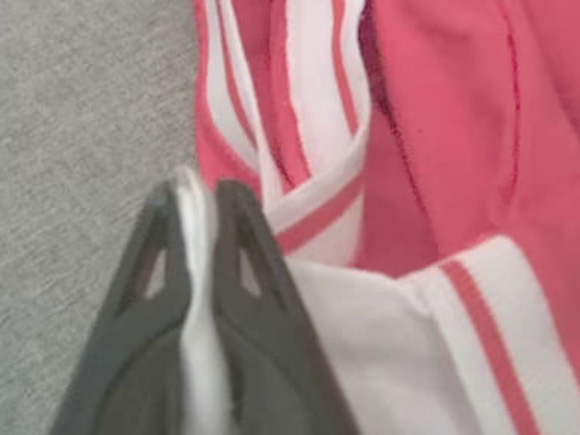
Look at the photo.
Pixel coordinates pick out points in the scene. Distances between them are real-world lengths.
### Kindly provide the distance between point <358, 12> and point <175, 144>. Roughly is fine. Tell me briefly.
Roughly 5 cm in a straight line.

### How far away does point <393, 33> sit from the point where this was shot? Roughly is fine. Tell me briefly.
14 cm from the camera.

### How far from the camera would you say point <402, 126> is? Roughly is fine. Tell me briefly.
It's 14 cm away.

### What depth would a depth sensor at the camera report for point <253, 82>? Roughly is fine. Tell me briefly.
Somewhere near 15 cm.

